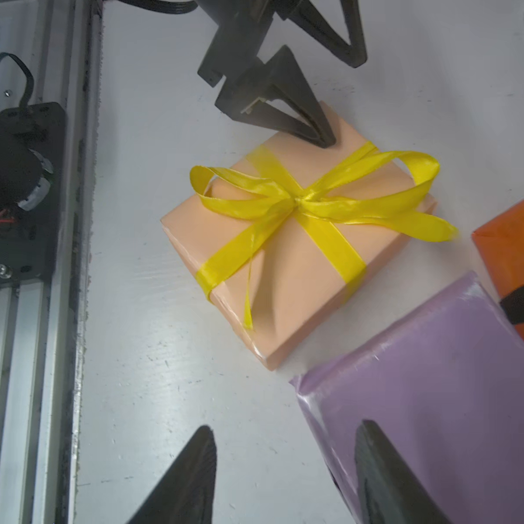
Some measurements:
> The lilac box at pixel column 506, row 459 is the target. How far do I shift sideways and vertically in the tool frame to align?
right: 5.2 inches, down: 2.7 inches
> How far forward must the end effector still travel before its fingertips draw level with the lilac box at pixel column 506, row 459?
around 1.5 inches
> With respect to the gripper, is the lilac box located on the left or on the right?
right
